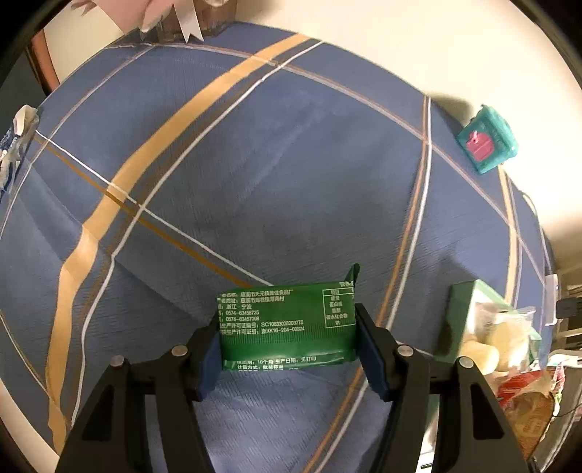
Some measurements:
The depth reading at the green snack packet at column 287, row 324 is 3.6 inches.
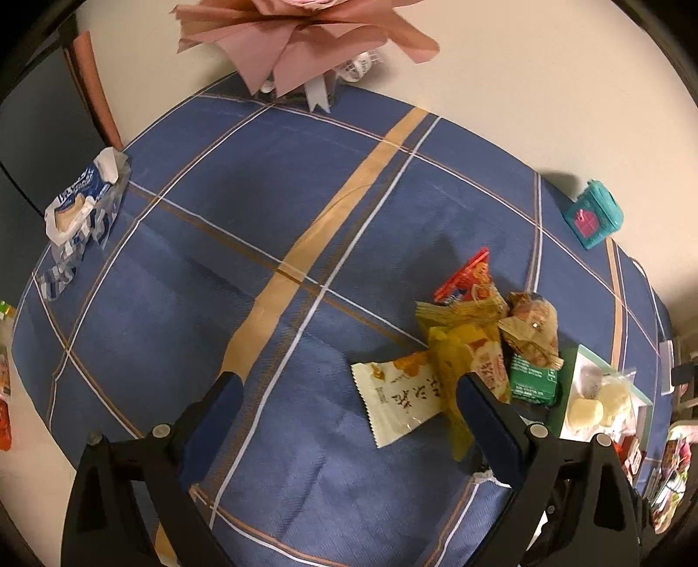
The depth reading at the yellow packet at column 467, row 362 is 6.0 inches.
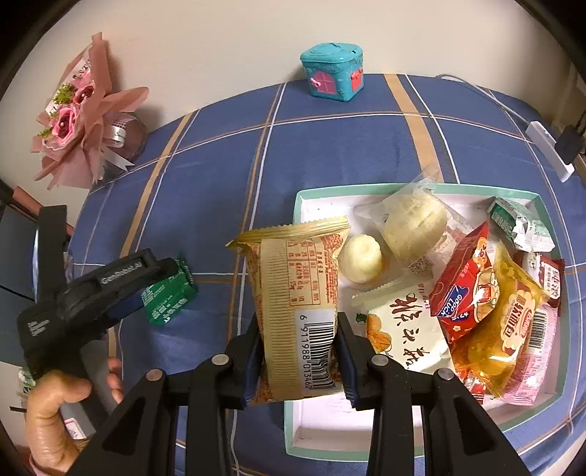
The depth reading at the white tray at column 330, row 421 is 6.0 inches.
